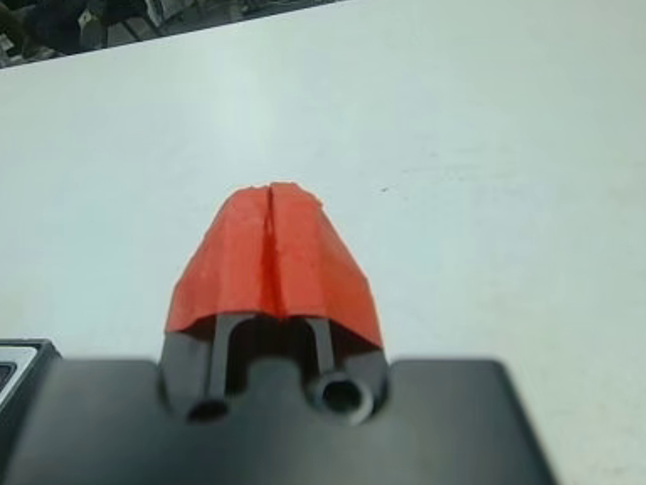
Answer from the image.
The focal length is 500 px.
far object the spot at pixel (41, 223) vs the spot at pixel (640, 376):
spot at pixel (41, 223)
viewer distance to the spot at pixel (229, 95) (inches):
16.7
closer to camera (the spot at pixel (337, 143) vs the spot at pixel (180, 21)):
spot at pixel (337, 143)
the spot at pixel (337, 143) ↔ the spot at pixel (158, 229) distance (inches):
4.9
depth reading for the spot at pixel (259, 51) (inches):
20.2
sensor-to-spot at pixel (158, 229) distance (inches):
11.0
